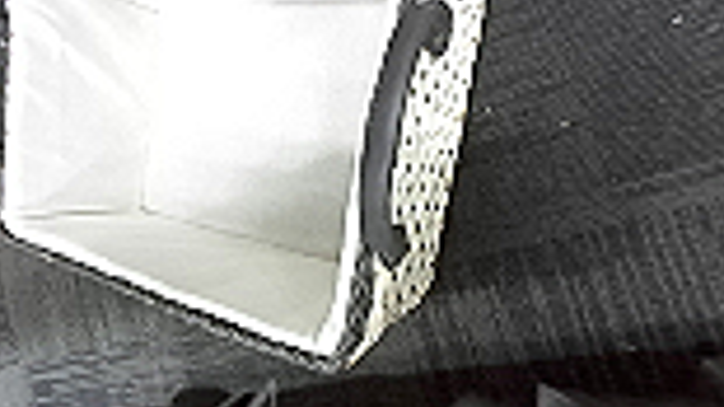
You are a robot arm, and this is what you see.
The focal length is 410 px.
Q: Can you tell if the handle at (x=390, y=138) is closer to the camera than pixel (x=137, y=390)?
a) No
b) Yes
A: b
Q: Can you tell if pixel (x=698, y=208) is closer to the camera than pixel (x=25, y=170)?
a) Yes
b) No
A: a
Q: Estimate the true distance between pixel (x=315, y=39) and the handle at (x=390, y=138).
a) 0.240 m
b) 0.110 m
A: a
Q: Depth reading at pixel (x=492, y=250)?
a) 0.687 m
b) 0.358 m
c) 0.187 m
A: b
